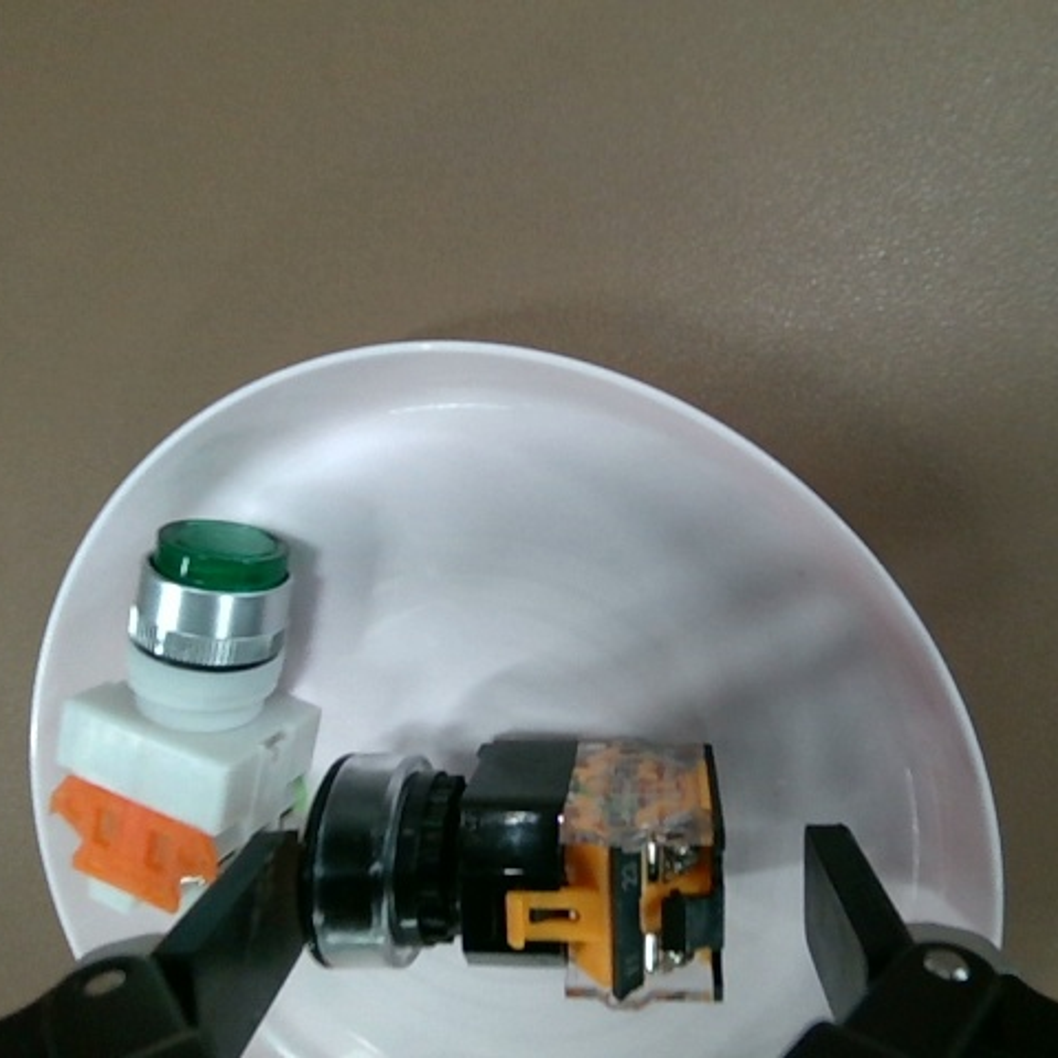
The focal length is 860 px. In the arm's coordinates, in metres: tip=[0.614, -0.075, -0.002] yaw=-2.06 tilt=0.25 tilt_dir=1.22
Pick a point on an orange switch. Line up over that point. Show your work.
Orange switch: at (538, 871)
Spot straight below the gripper: (552, 842)
Gap right in the picture ≈ 0.006 m
Gap up in the picture ≈ 0.011 m (measured in the arm's xy plane; from this camera angle, the point appears below the landing spot)
Picture right, in the arm's axes = (cos(yaw), sin(yaw)) = (cos(-2.06), sin(-2.06)) = (-0.470, -0.883)
Picture up, in the arm's axes = (-sin(yaw), cos(yaw)) = (0.883, -0.470)
Move = gap right × picture right + gap up × picture up = 0.006 × (-0.470, -0.883) + 0.011 × (0.883, -0.470) = (0.007, -0.010) m
Target = tip + move = (0.614, -0.075) + (0.007, -0.010) = (0.621, -0.085) m
Distance to move = √(0.007² + (-0.010)²) = 0.012 m
Lined up before moving (within 0.02 m)? 0.012 < 0.02, so yes
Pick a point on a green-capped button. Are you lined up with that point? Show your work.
Green-capped button: at (199, 673)
Spot straight below the gripper: (552, 842)
Gap right in the picture ≈ -0.060 m
Gap up in the picture ≈ 0.037 m
Picture right, in the arm's axes = (cos(yaw), sin(yaw)) = (cos(-2.06), sin(-2.06)) = (-0.470, -0.883)
Picture up, in the arm's axes = (-sin(yaw), cos(yaw)) = (0.883, -0.470)
Move = gap right × picture right + gap up × picture up = -0.060 × (-0.470, -0.883) + 0.037 × (0.883, -0.470) = (0.061, 0.036) m
Target = tip + move = (0.614, -0.075) + (0.061, 0.036) = (0.675, -0.039) m
Distance to move = √(0.061² + 0.036²) = 0.071 m
Lined up (within 0.02 m)? 0.071 ≥ 0.02, so no
